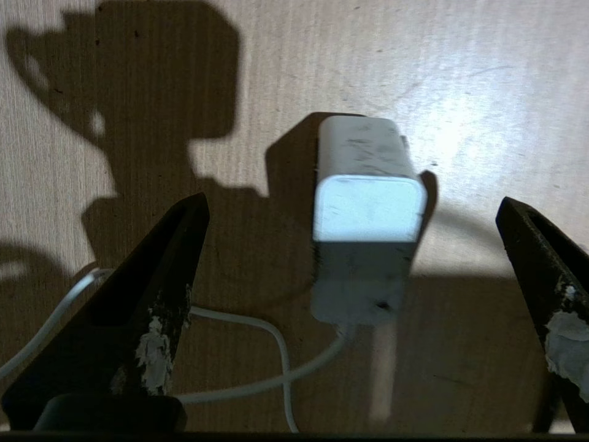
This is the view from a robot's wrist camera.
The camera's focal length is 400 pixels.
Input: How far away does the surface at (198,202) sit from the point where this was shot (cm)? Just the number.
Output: 11.6
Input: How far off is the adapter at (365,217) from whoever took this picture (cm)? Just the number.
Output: 11.6
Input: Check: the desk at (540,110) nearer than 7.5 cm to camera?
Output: nope
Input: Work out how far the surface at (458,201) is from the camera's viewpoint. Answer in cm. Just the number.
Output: 17.2
